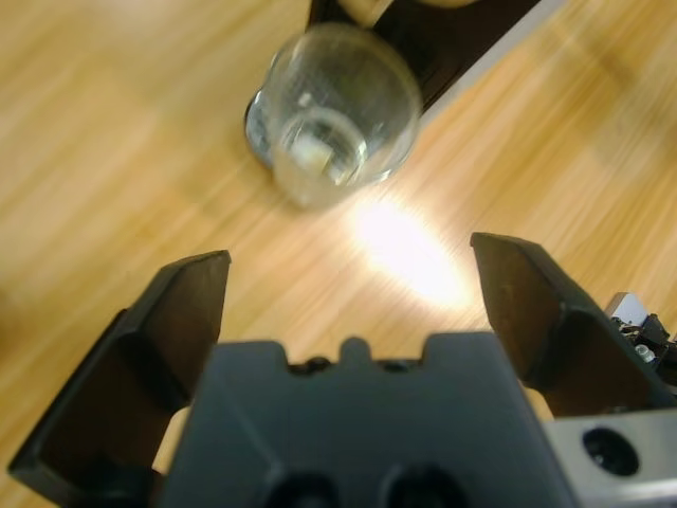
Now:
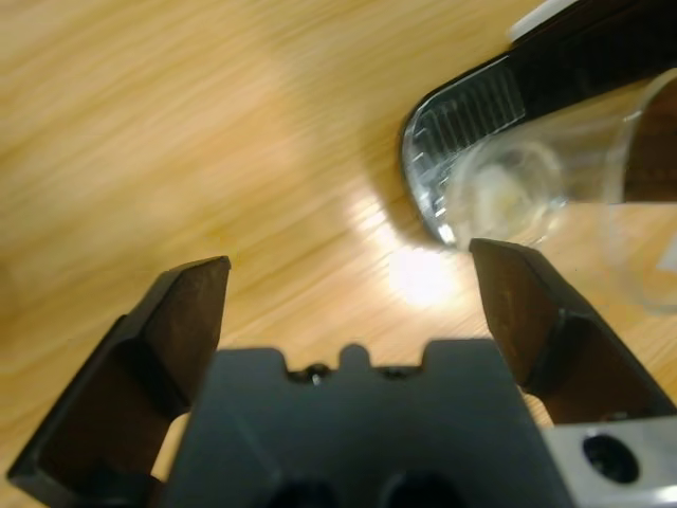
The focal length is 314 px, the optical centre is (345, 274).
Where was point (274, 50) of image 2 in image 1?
[149, 102]
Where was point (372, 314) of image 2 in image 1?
[282, 264]
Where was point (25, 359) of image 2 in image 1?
[32, 355]
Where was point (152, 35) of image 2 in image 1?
[67, 117]
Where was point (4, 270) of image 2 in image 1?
[6, 294]
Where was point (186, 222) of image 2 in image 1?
[119, 230]
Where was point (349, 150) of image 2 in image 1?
[223, 151]
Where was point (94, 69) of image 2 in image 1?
[36, 149]
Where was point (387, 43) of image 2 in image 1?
[227, 73]
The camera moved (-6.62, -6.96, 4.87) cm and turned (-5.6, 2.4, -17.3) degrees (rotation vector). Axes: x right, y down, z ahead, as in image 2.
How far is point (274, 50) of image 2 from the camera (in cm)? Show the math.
In image 1: (149, 102)
Lens distortion: small
Corrected for the turn = (149, 102) rotated by (5.6, -2.4, 17.3) degrees = (187, -4)
Parallax in x = 187 - 274 = -87 px
Pixels from centre = 187 - 345 = -158 px
Depth = (focal length * move right - pixels from centre * move ahead) / parallax = (314 * (-6.62) - (-158) * 4.87) / (-87) = (-2078.68 - (-769.46)) / (-87) = -1309.22 / (-87) = 15.0 cm
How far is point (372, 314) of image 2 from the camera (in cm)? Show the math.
In image 1: (282, 264)
Lens distortion: small
Corrected for the turn = (282, 264) rotated by (5.6, -2.4, 17.3) degrees = (278, 213)
Parallax in y = 213 - 314 = -101 px
Pixels from centre = 213 - 274 = -61 px
Depth = (focal length * move down - pixels from centre * move ahead) / parallax = (314 * (-6.96) - (-61) * 4.87) / (-101) = (-2185.44 - (-297.07)) / (-101) = -1888.37 / (-101) = 18.7 cm
